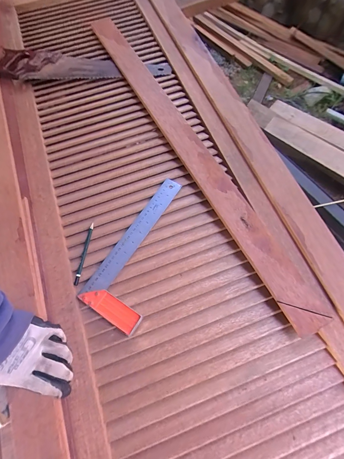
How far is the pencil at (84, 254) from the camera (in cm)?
48.6
